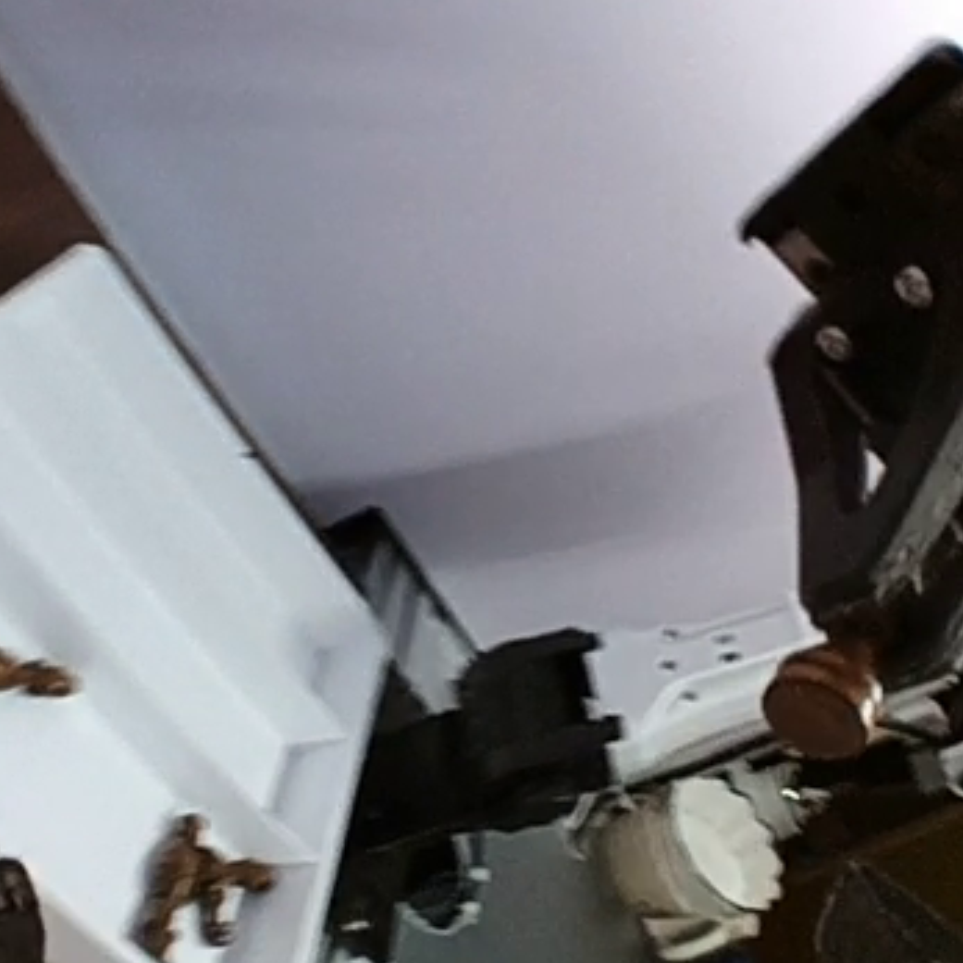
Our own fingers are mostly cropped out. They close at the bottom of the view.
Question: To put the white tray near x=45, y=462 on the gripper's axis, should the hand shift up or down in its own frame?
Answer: down

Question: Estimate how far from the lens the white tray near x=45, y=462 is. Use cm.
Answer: approximately 39.3 cm

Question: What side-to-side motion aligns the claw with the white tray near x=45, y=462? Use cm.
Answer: 17.3 cm left

